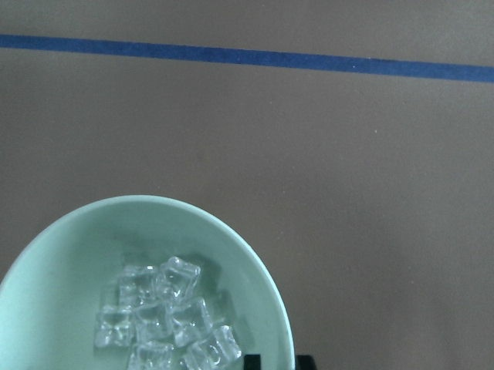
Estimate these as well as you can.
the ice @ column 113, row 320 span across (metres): 0.021
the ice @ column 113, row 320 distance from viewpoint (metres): 0.194
